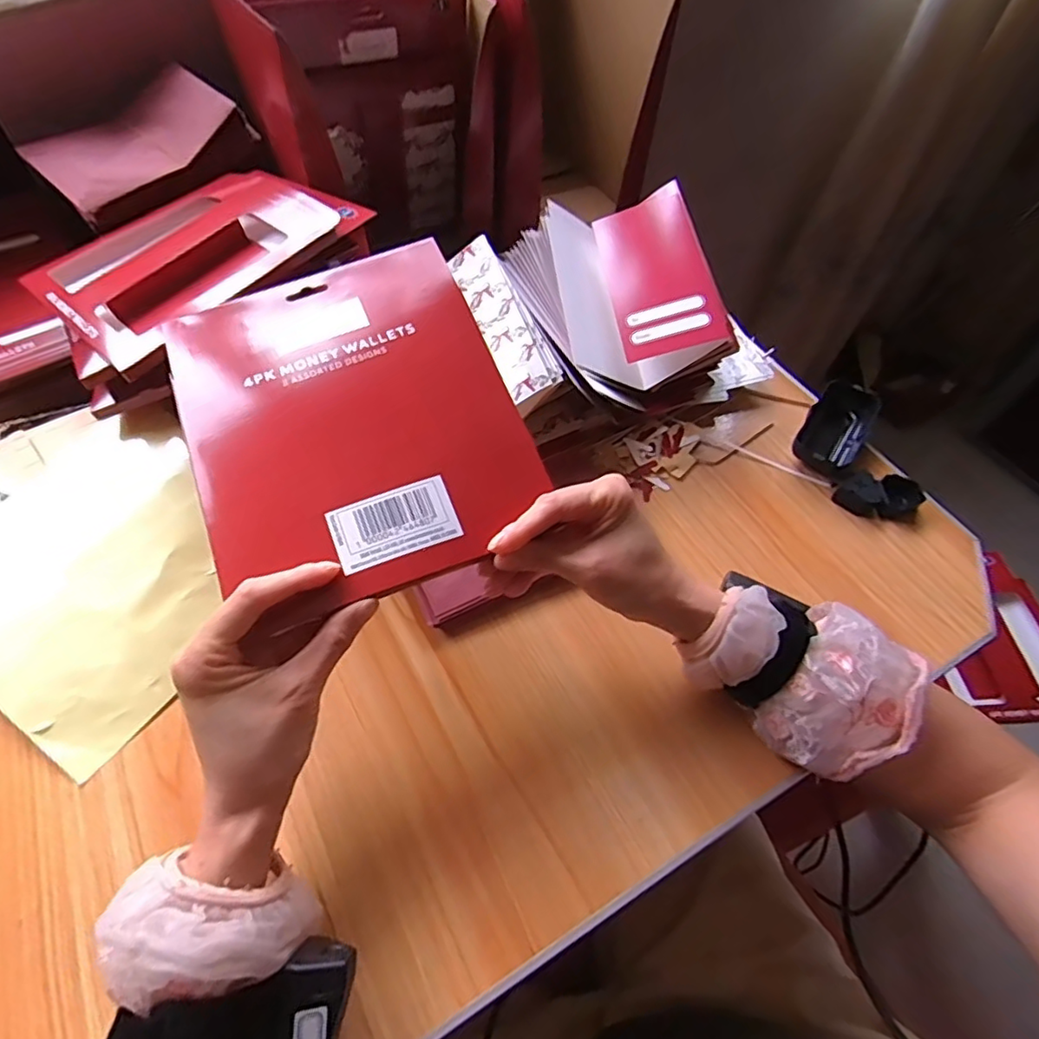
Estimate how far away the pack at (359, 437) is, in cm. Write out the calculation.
Edges: (198, 496), (505, 385)
Physical size ≈ 20.4 cm
Size in pixels = √((505 - 198)² + (496 - 385)²) = 326 px
Focal length ≈ 580 px
Distance from the camera = focal length · physical size / size in pixels = 580 · 20.4 / 326 = 36.3 cm
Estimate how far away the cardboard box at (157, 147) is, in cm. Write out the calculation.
Edges: (64, 199), (236, 106)
Physical size ≈ 19.1 cm
Size in pixels = √((236 - 64)² + (199 - 106)²) = 196 px
Distance from the camera = focal length · physical size / size in pixels = 580 · 19.1 / 196 = 56.5 cm
